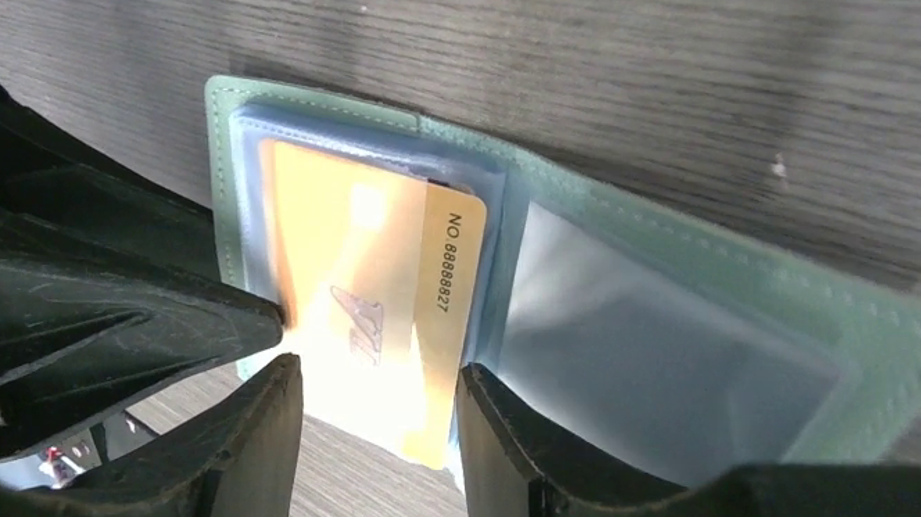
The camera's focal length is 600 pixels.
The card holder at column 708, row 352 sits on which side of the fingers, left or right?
right
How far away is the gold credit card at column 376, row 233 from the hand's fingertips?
3.5 cm
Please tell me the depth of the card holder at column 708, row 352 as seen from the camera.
11.4 cm
